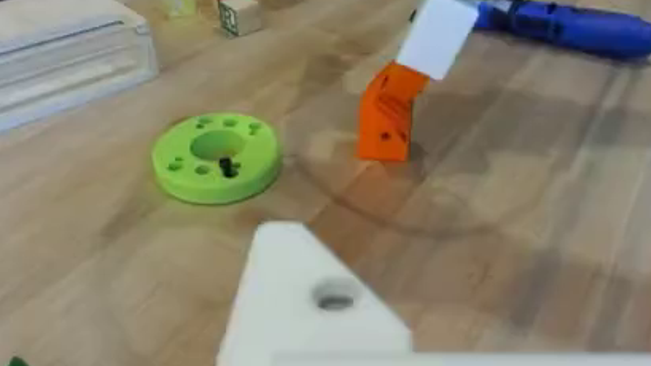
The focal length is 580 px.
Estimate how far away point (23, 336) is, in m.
0.307
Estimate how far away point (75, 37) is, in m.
0.478
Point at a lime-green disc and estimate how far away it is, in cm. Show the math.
Position in the image: (206, 174)
Opposite edges: (152, 158), (280, 158)
Size in pixels = 280 - 152 = 128 px
Actual size ~ 8.7 cm
Distance = focal length * actual size / size in pixels = 580 * 8.7 / 128 = 39.4 cm
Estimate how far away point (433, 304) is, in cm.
34.7
